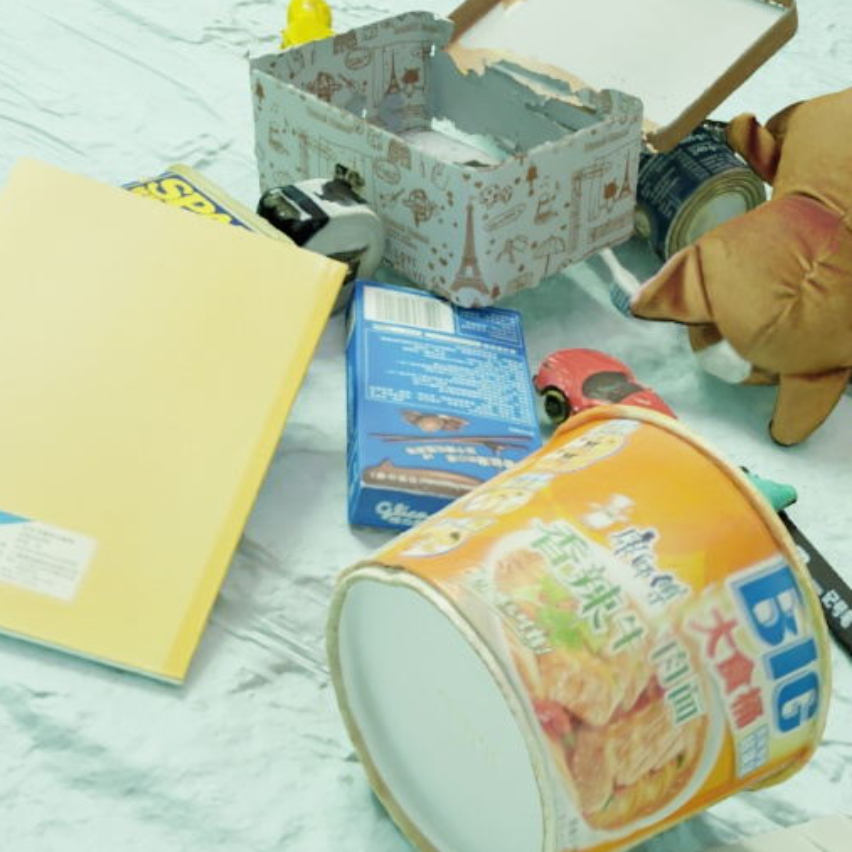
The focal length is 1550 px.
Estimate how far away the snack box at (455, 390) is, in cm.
70.7
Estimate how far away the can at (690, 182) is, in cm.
91.7
